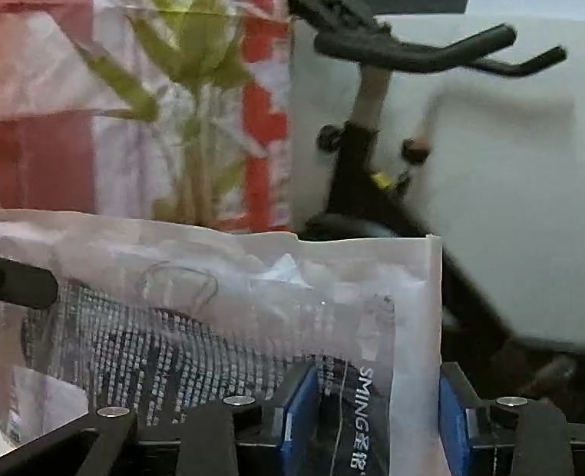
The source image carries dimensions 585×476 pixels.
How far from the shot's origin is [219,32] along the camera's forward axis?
82.0cm

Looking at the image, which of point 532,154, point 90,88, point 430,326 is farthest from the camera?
point 532,154

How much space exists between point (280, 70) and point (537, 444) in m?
0.918

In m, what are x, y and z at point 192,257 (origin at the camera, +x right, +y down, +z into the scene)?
(-0.035, 0.007, 0.198)

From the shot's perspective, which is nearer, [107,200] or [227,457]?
[227,457]

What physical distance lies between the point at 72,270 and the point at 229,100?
0.671 metres

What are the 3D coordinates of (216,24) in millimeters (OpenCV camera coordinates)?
(-120, -315, 815)

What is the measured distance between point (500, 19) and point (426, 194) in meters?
0.432

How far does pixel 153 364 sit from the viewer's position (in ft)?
0.650

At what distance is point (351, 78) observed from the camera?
1298mm

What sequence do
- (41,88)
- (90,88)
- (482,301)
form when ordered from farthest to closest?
(482,301), (90,88), (41,88)

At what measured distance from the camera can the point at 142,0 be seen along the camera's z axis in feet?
2.304

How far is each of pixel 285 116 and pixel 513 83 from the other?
1.655ft

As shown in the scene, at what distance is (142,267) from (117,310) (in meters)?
0.021

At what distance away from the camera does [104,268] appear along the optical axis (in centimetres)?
22.2

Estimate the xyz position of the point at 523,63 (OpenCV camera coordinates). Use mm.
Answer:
(442, -343, 1014)

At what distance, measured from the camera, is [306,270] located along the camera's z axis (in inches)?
6.86

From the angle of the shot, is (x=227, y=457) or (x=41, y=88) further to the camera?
(x=41, y=88)

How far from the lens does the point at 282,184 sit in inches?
39.53

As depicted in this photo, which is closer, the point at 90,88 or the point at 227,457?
the point at 227,457

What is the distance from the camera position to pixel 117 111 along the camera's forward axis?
2.341 feet

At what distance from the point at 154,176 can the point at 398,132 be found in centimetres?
66.6

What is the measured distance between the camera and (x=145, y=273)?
0.208 m
